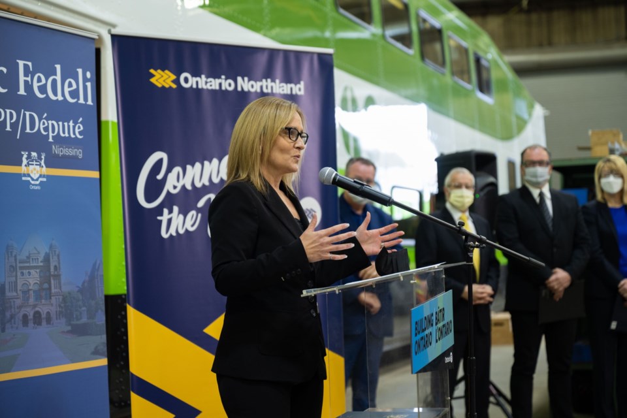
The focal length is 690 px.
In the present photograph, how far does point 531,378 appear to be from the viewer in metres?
4.53

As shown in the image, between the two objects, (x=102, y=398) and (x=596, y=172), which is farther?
(x=596, y=172)

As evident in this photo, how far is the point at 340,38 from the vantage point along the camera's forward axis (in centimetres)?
533

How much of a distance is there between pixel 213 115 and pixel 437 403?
184 cm

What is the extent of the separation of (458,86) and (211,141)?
17.7 feet

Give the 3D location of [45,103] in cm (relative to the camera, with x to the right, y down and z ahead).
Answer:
(-114, -45, 296)

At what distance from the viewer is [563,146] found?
64.9 feet

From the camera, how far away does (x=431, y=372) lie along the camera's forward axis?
102 inches

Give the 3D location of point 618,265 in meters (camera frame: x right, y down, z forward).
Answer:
(2.08, 0.38, 4.72)

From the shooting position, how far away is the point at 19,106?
285cm

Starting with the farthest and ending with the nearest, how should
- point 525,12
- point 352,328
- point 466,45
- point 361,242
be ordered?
1. point 525,12
2. point 466,45
3. point 352,328
4. point 361,242

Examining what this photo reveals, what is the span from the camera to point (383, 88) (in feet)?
19.9

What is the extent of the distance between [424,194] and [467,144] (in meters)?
1.93

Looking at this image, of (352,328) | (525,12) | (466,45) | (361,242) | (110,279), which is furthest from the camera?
(525,12)

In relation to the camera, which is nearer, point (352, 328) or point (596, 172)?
point (352, 328)

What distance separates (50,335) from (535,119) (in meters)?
12.0

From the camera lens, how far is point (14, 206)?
9.20ft

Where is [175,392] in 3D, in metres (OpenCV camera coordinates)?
(-0.66, 0.88, 3.33)

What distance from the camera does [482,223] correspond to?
15.0ft

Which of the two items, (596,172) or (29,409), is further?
(596,172)

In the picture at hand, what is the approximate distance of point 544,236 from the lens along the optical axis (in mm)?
4551

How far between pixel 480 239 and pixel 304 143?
0.89 meters

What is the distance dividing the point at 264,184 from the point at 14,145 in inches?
49.3
